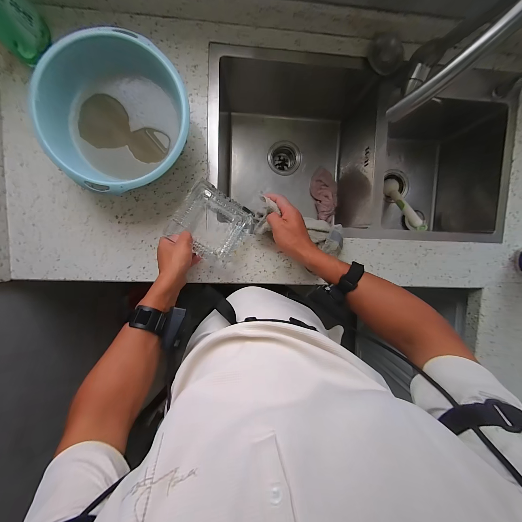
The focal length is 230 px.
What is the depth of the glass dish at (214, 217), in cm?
52.0
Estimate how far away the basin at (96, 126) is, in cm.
45.1
